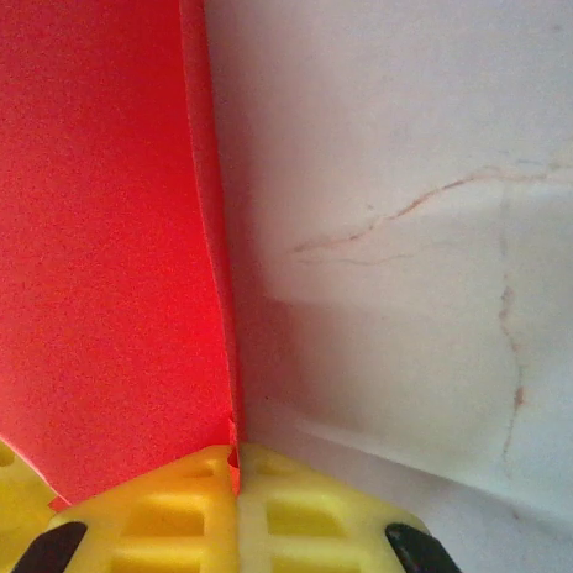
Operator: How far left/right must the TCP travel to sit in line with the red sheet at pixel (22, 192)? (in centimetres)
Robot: Left 4.8 centimetres.
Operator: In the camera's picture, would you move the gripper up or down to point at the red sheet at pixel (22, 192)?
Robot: Up.
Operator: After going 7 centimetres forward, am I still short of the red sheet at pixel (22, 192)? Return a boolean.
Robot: False
